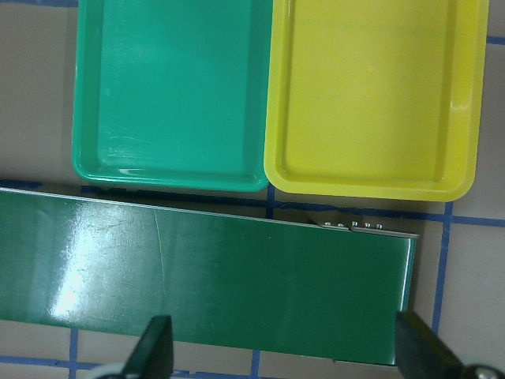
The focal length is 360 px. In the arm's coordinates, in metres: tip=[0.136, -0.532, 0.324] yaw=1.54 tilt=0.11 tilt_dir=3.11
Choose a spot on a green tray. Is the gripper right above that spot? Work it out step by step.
Green tray: pixel (172, 74)
Going straight down, the gripper lands at: (266, 244)
Offset right in the picture: about -0.117 m
Offset up in the picture: about 0.216 m
Picture right, in the arm's axes = (cos(yaw), sin(yaw)) = (cos(1.54), sin(1.54)) = (0.031, 1.000)
Picture up, in the arm's axes = (-sin(yaw), cos(yaw)) = (-1.000, 0.031)
Move = offset right * picture right + offset up * picture up = -0.117 * (0.031, 1.000) + 0.216 * (-1.000, 0.031) = (-0.220, -0.110) m
New position = tip + move = (0.136, -0.532) + (-0.220, -0.110) = (-0.084, -0.642) m
Length of the move = sqrt((-0.220)^2 + (-0.110)^2) = 0.246 m
Lined up (within 0.02 m)? 0.246 >= 0.02, so no
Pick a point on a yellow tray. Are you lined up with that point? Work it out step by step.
Yellow tray: pixel (375, 83)
Going straight down, the gripper lands at: (266, 244)
Offset right in the picture: about 0.150 m
Offset up in the picture: about 0.202 m
Picture right, in the arm's axes = (cos(yaw), sin(yaw)) = (cos(1.54), sin(1.54)) = (0.031, 1.000)
Picture up, in the arm's axes = (-sin(yaw), cos(yaw)) = (-1.000, 0.031)
Move = offset right * picture right + offset up * picture up = 0.150 * (0.031, 1.000) + 0.202 * (-1.000, 0.031) = (-0.197, 0.156) m
New position = tip + move = (0.136, -0.532) + (-0.197, 0.156) = (-0.061, -0.376) m
Length of the move = sqrt((-0.197)^2 + 0.156^2) = 0.251 m
Lined up (within 0.02 m)? 0.251 >= 0.02, so no
